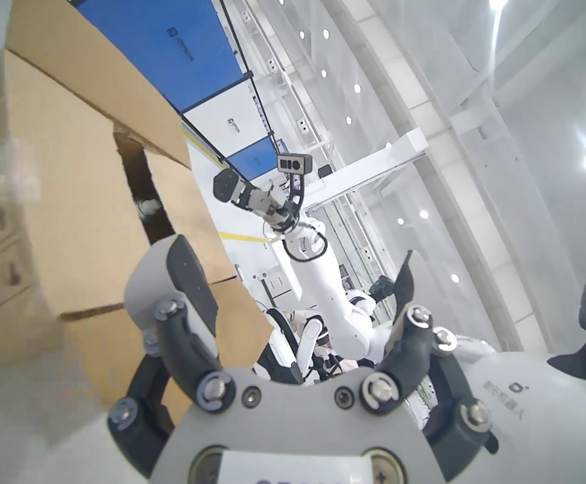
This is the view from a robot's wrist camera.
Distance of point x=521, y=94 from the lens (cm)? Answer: 362.6 cm
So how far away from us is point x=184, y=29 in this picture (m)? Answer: 1.870 m
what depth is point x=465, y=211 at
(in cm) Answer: 536.6 cm
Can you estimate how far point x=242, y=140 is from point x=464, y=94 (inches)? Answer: 199.1 in
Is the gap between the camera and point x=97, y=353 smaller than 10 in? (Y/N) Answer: Y
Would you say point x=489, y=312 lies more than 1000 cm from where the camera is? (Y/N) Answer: N
